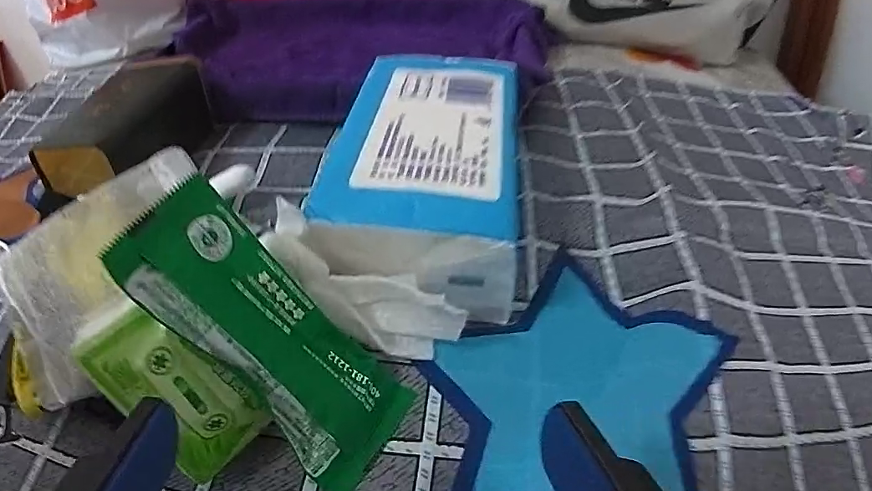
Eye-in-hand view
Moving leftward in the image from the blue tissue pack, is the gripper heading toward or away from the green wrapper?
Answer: toward
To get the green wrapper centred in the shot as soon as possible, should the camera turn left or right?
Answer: left
